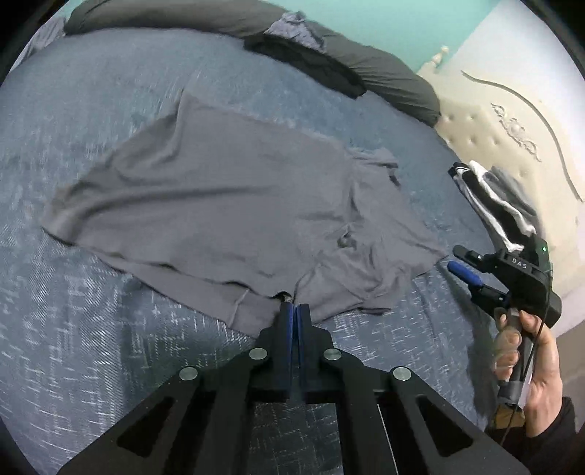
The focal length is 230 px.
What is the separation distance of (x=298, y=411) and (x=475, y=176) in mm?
811

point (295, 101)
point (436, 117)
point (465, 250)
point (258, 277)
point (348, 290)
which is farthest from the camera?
point (436, 117)

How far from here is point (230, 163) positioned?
0.181 meters

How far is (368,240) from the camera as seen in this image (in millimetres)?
196

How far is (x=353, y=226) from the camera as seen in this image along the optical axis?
8.21 inches

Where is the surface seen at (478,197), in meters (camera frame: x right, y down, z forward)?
(0.594, -0.172, 0.538)

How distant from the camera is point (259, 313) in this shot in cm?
13.0

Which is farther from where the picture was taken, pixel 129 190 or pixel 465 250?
pixel 465 250

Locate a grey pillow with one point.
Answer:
(388, 77)

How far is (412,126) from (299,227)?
91.2 cm

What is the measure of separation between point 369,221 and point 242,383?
204 mm

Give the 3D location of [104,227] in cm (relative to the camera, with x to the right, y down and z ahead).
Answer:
(-12.2, -1.5, 10.7)

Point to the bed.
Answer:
(91, 329)

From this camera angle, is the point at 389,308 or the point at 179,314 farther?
the point at 389,308

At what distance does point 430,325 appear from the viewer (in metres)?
0.197

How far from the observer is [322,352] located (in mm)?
79

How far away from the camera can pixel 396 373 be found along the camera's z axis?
63mm

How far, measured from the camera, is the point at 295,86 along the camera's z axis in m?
0.388

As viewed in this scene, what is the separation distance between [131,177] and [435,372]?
1.020ft
